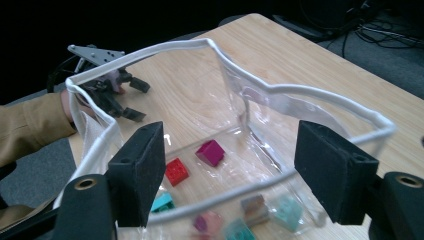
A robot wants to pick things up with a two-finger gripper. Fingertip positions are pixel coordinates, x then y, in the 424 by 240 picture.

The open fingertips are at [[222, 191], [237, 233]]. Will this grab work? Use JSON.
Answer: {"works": true}

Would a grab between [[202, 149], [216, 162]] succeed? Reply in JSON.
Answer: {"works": false, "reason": "slips"}

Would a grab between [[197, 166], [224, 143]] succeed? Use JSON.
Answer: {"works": true}

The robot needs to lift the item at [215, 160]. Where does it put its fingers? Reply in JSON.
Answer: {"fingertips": [[199, 166], [220, 143]]}

